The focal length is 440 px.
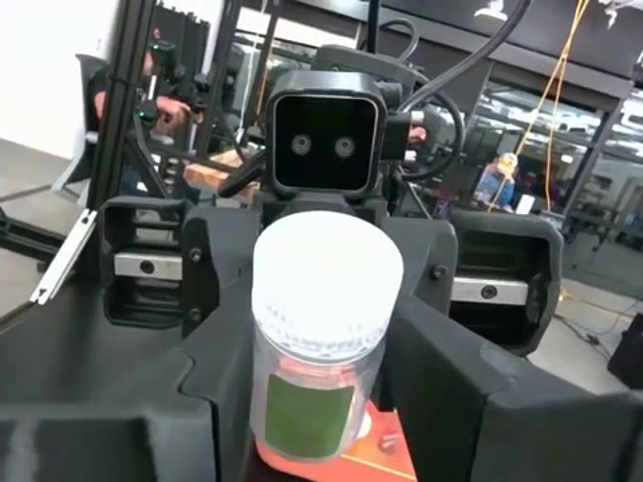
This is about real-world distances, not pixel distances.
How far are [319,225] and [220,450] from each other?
0.149ft

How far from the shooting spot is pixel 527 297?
183mm

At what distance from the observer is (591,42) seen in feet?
13.938

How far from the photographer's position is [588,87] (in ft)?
14.253

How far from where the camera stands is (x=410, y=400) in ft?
0.283

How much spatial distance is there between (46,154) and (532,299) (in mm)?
4683

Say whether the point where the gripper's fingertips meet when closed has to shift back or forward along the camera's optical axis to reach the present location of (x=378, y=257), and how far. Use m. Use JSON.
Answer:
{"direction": "back", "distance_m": 0.022}

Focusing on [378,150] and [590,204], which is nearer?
[378,150]

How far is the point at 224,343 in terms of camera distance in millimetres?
76

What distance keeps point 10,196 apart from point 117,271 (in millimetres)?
3378

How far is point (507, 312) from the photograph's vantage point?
0.612 ft

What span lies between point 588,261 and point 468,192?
1.867m

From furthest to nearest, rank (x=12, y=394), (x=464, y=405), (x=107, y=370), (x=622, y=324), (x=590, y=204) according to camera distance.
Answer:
(x=590, y=204), (x=622, y=324), (x=107, y=370), (x=12, y=394), (x=464, y=405)

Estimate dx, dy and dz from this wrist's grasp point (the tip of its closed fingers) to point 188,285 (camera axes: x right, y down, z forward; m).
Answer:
(-0.051, -0.001, 0.051)

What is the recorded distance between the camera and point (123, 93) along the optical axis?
58.0 cm

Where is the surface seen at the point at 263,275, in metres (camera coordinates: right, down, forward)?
(-0.011, 0.007, 0.084)

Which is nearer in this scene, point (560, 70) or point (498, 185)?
point (498, 185)

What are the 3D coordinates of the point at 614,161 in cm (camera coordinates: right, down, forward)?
(282.3, -77.2, 442.9)

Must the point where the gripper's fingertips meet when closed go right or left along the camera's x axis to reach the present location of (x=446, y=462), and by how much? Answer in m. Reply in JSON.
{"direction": "right", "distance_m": 0.019}

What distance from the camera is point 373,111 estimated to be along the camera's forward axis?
6.89 inches

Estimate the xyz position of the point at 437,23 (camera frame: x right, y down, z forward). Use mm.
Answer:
(1120, -2119, 4309)

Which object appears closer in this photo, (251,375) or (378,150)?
(251,375)

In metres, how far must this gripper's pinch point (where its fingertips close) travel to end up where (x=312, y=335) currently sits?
0.030

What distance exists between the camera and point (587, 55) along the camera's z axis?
4.283m

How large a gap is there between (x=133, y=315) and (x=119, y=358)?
1.192 feet

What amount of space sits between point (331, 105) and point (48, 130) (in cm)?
443.2

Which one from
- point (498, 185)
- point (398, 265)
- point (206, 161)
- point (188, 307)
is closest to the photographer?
point (398, 265)
